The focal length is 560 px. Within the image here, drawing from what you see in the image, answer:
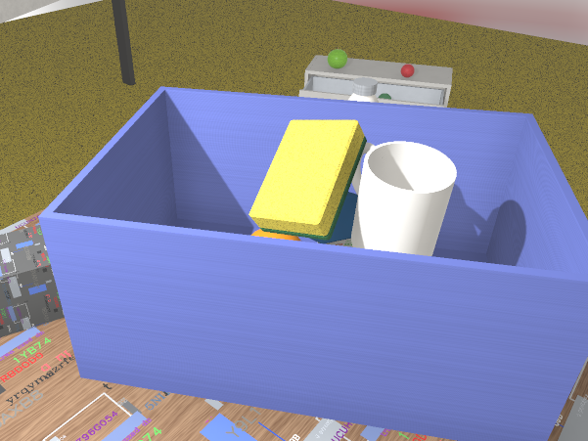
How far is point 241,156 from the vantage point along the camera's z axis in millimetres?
625

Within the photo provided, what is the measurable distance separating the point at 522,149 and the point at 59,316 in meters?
0.479

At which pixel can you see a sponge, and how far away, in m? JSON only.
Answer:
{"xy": [309, 178], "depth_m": 0.462}

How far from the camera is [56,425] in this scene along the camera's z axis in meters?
0.439

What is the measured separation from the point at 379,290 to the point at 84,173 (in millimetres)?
247

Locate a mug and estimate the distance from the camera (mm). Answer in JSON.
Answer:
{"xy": [400, 208], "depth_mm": 437}

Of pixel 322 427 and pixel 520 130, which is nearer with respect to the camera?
pixel 322 427

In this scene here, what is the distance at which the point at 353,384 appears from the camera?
432mm

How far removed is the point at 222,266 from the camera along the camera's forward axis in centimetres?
38.6

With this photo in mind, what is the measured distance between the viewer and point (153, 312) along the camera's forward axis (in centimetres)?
42.1

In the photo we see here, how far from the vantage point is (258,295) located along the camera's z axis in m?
0.396

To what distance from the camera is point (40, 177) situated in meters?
2.538

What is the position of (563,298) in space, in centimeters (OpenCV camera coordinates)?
(16.6, 4.9, 36.0)

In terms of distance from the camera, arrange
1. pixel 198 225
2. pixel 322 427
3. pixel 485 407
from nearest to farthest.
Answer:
pixel 485 407 < pixel 322 427 < pixel 198 225

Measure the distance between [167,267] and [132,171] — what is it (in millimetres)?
170

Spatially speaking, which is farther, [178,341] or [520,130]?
[520,130]

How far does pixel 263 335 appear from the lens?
41.7 cm

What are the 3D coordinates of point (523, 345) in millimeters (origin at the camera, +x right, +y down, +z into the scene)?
(153, 84, 386)

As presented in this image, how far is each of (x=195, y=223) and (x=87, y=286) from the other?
0.882 feet
